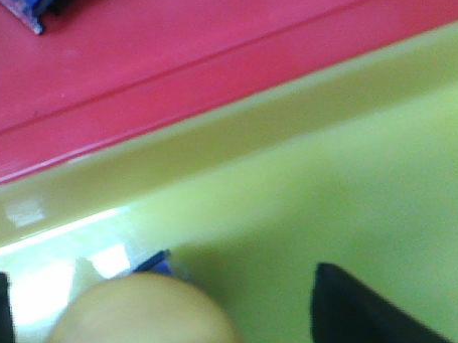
Direction check: does moving the yellow tray at x=349, y=165 to the red tray at x=181, y=29 mean going left or right in the image?
Answer:
left
The red tray at x=181, y=29 is the goal: which vertical direction on screen gets the yellow tray at x=349, y=165 there?
Answer:
up
Is advancing the gripper 57 millimeters too little to take its fingertips up to the red tray at x=181, y=29?
Answer:
Yep
